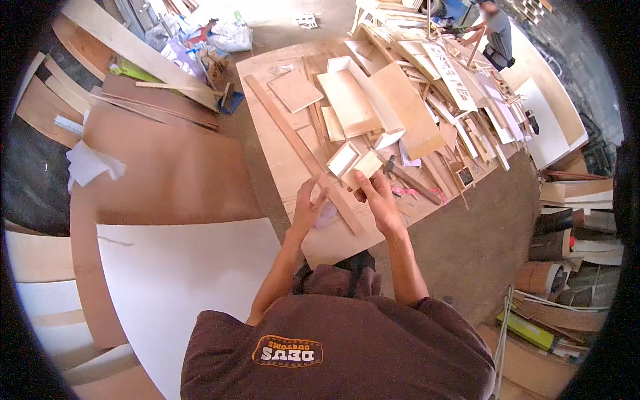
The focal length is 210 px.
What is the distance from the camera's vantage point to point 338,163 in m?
0.781

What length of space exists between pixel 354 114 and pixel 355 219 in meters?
0.469

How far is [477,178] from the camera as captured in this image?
0.862m

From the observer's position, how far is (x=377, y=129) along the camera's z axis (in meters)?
0.869

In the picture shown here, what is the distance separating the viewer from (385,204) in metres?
0.370

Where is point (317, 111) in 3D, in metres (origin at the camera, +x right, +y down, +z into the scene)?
(-0.002, -0.377, 0.896)

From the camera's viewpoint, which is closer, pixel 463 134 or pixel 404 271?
pixel 404 271

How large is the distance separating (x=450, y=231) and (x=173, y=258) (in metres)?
1.823

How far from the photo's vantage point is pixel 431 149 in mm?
755

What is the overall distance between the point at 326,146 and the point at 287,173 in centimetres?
19.8

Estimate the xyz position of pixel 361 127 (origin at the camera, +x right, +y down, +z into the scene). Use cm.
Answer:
(19.5, -28.9, 86.5)

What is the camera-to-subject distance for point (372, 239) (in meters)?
0.732

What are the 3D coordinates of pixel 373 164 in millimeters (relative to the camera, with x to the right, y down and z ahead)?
(111, -57, 394)

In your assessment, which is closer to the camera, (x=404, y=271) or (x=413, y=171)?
(x=404, y=271)

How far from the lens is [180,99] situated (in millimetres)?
1289

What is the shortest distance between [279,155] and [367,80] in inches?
22.31

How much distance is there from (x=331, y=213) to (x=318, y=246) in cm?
13.1

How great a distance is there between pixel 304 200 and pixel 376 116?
1.998ft

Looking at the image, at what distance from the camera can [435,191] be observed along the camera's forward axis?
0.830m

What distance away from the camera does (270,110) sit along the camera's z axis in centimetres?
89.3
